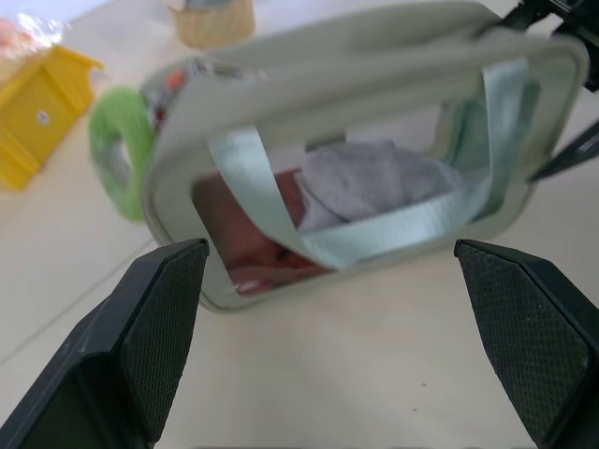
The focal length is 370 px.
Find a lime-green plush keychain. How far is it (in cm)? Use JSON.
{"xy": [117, 151], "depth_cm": 20.0}
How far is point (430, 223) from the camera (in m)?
0.225
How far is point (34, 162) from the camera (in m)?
0.360
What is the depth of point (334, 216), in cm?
23.5
